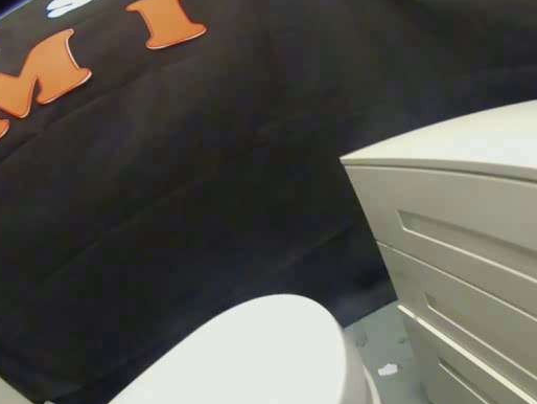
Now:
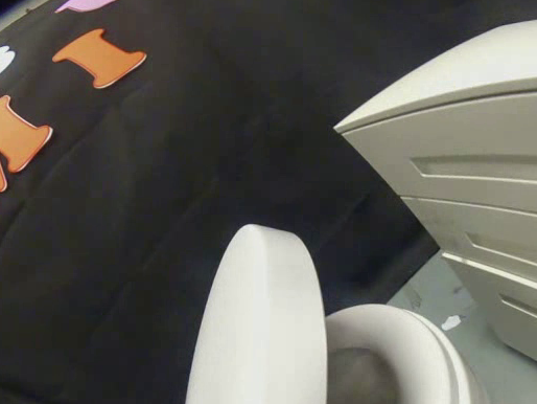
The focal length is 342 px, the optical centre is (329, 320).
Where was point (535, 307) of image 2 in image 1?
[465, 376]
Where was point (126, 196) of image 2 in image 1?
[128, 160]
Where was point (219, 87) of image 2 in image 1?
[258, 81]
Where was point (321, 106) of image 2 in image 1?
[342, 127]
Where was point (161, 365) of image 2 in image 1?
[99, 332]
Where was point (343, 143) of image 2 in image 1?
[344, 174]
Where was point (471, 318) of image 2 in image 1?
[407, 371]
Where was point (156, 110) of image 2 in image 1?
[190, 85]
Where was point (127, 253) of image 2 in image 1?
[107, 216]
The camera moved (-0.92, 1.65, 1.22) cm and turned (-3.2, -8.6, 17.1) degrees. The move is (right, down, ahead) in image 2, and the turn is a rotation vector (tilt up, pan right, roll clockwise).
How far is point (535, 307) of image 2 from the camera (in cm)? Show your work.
Match in image 1: (465, 376)
Lens distortion: too large to triangulate
Estimated depth ≈ 40.1 cm
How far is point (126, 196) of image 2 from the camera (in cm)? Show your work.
Match in image 1: (128, 160)
Lens distortion: too large to triangulate
Estimated depth ≈ 73.5 cm
